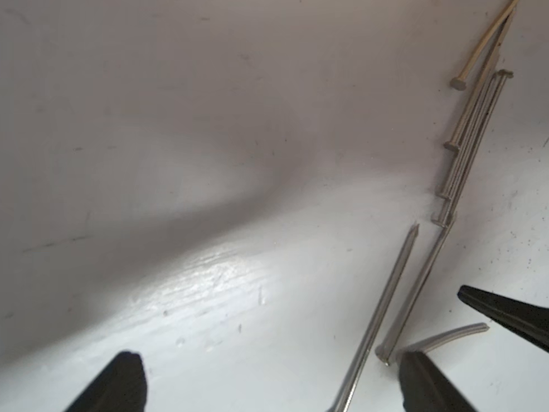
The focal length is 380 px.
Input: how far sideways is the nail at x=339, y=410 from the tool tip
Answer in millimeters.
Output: Right: 27 millimeters.
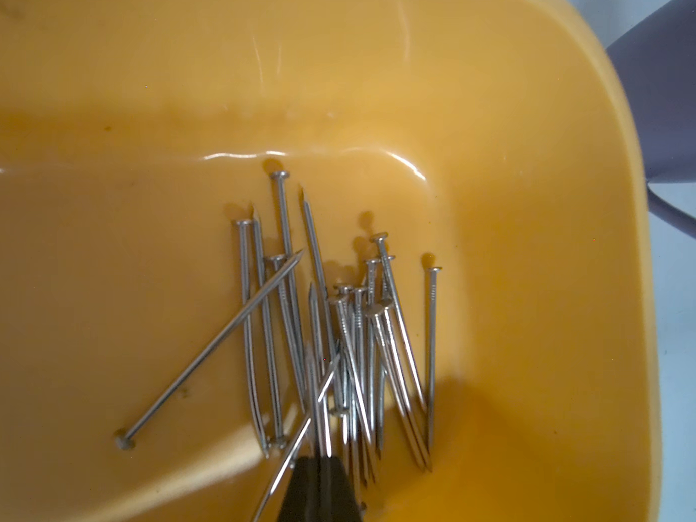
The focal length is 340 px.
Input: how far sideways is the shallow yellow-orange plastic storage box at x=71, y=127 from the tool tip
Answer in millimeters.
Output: Left: 63 millimeters.
